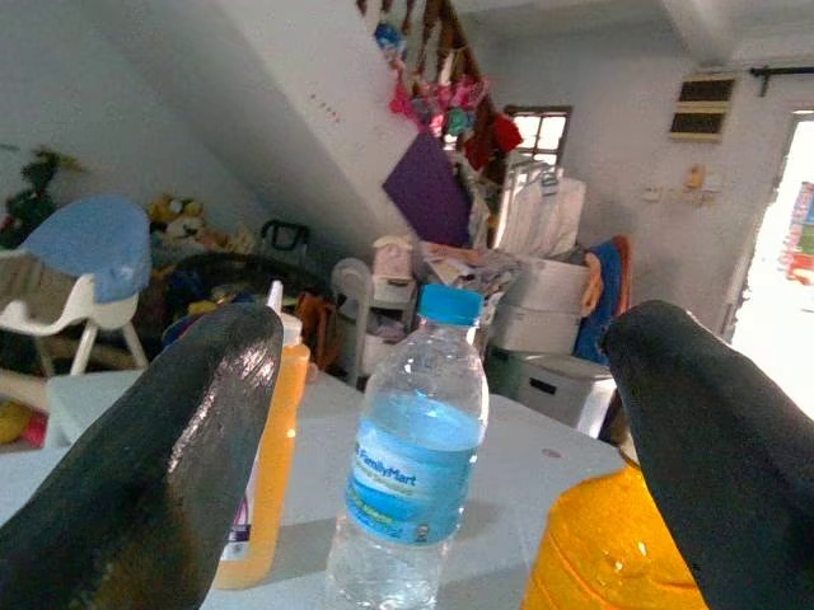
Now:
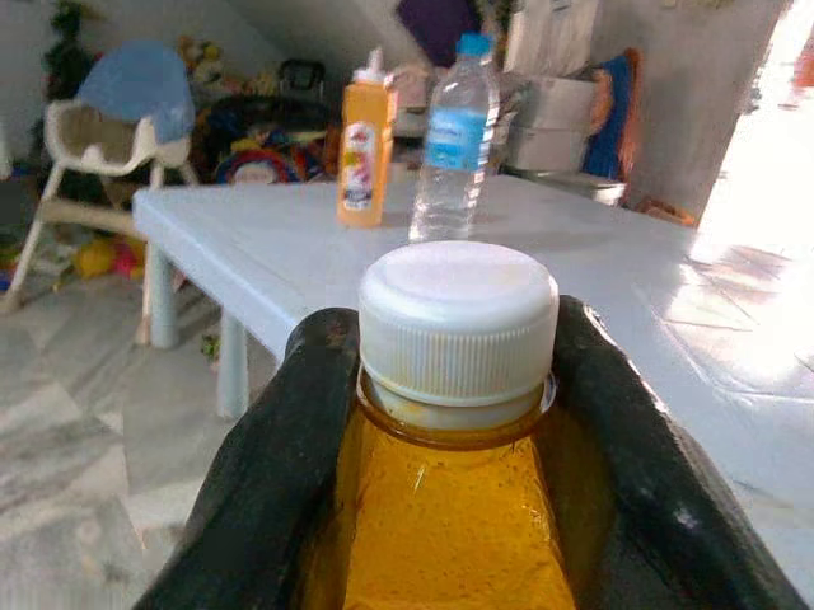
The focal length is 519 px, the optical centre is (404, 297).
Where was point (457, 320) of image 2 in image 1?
out of view
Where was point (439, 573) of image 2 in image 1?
out of view
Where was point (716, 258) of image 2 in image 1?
out of view
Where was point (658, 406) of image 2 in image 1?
out of view
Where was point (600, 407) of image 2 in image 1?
on the gripper
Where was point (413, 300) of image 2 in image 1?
out of view
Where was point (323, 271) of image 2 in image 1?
out of view
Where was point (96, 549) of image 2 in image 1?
out of view
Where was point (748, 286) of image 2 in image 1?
out of view
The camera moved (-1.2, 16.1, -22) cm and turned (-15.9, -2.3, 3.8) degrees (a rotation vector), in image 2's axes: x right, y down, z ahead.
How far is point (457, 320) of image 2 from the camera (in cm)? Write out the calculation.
In image 1: out of view, so can't triangulate
Depth ≈ 6.1 cm
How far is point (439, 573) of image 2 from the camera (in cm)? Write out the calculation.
In image 1: out of view, so can't triangulate
Depth ≈ 7.5 cm
